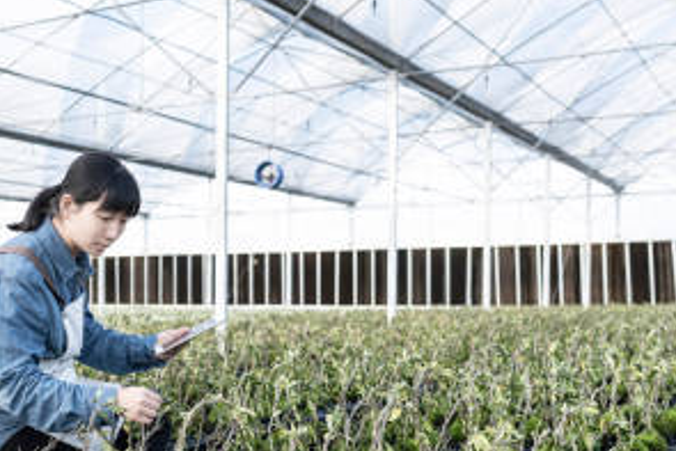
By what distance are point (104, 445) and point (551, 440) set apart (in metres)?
2.41

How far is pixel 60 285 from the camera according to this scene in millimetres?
3366

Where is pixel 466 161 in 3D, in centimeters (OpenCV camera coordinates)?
(460, -227, 3407)

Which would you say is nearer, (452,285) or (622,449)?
(622,449)

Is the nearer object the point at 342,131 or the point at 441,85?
the point at 441,85

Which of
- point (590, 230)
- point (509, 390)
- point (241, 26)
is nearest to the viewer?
point (509, 390)

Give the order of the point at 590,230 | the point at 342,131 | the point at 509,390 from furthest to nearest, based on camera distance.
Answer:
the point at 590,230 → the point at 342,131 → the point at 509,390

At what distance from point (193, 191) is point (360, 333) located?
29.2 metres

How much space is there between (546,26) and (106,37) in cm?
870

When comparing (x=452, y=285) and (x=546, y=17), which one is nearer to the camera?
(x=546, y=17)

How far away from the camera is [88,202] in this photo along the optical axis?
10.7ft

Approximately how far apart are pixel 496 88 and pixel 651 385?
55.4 ft

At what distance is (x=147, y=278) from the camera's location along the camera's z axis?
42817 mm

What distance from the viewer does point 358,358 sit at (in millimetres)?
7587

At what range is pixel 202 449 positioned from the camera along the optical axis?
5.24 m

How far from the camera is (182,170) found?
30.1 metres

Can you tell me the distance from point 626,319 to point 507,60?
7.25 m

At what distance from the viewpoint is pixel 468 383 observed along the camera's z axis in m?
4.96

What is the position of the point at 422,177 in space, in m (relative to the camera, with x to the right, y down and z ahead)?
(3.26, -1.83, 36.45)

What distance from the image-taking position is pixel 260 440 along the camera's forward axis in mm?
4749

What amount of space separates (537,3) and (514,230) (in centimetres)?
2092

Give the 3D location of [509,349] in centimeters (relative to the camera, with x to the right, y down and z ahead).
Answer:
(172, 125, 932)

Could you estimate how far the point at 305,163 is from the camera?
32.7m
